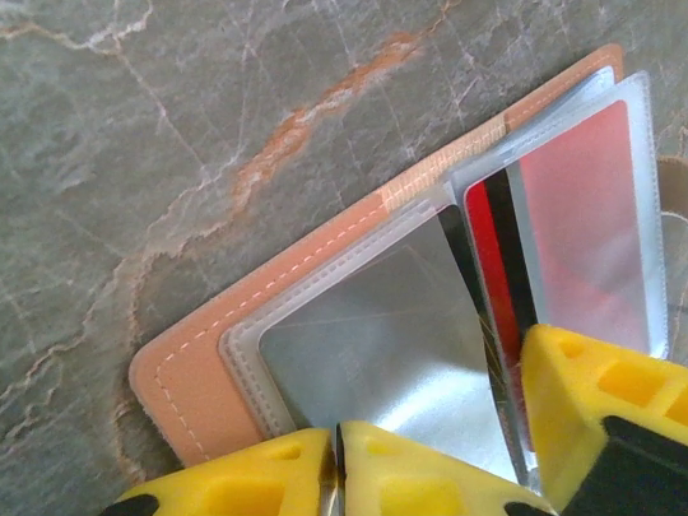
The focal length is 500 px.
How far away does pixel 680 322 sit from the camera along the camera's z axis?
0.236 meters

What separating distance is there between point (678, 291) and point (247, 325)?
21.6 cm

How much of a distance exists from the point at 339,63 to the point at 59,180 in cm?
5.4

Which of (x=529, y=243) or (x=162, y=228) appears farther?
(x=529, y=243)

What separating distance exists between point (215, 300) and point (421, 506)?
0.045 m

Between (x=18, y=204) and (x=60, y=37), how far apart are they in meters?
0.023

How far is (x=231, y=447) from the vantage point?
8.9 cm

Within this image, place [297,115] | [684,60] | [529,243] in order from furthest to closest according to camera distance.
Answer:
[684,60], [529,243], [297,115]

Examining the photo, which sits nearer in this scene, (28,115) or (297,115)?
(28,115)

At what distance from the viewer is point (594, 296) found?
14.8cm

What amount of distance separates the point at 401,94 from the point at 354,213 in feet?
0.091

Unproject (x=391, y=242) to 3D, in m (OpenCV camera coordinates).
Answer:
(0.010, -0.003, 0.104)

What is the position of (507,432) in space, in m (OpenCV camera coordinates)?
(0.044, 0.047, 0.135)

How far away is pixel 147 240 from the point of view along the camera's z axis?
0.252ft

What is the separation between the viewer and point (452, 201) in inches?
4.42

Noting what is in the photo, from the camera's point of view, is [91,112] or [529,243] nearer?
[91,112]

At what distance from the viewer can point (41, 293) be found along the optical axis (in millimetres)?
68

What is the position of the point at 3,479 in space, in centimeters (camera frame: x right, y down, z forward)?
(-4.9, 3.2, 6.8)

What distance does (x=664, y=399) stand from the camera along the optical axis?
0.097 metres

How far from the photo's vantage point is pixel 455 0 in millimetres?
113

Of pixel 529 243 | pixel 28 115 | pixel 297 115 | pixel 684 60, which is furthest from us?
pixel 684 60

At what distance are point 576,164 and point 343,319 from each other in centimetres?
7.7

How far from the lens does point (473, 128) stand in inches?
4.84
